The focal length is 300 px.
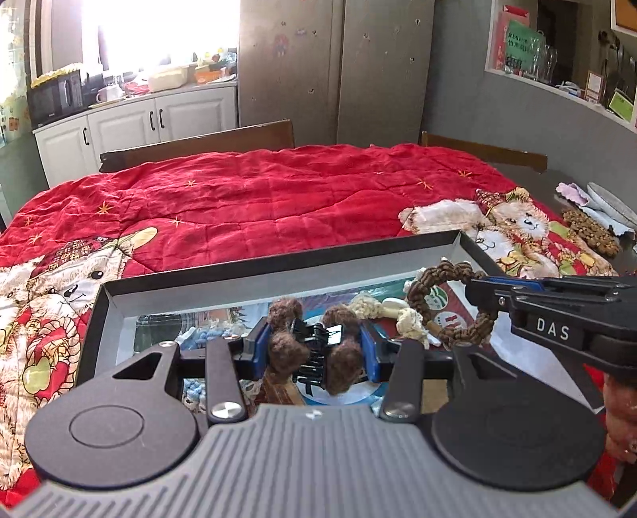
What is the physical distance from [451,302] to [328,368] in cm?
15.1

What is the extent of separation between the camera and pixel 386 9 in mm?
977

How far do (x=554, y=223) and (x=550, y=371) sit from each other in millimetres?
312

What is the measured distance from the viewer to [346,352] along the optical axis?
12.5 centimetres

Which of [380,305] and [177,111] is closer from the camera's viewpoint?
[380,305]

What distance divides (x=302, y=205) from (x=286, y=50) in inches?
41.29

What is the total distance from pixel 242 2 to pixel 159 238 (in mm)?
1146

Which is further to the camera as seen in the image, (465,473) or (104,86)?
(104,86)

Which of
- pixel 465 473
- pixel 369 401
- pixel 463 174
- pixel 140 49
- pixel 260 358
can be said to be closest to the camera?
pixel 465 473

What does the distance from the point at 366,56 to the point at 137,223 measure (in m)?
1.25

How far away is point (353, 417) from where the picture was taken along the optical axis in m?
0.06

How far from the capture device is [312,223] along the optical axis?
0.32 m

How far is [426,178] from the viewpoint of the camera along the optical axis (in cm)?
44.3

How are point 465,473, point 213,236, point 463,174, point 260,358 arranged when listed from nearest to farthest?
point 465,473 < point 260,358 < point 213,236 < point 463,174

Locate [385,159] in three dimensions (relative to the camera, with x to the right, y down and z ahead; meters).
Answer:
(0.123, -0.163, 0.487)

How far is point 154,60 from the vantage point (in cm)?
145.4

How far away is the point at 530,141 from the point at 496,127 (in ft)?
0.62

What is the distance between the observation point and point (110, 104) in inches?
47.58

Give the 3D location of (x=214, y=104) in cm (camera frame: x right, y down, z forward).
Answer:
(-54.5, -80.2, 139.8)

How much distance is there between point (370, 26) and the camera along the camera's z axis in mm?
1023

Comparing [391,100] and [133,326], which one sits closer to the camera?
[133,326]

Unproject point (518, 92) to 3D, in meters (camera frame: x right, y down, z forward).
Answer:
(0.784, -0.622, 0.819)

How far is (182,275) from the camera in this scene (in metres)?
0.20
